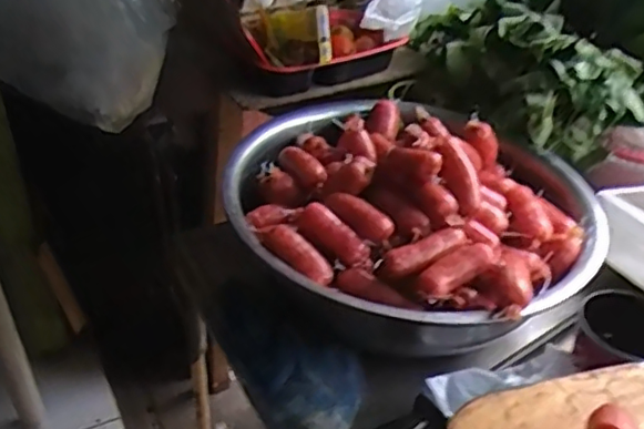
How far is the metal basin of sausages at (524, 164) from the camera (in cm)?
67.4
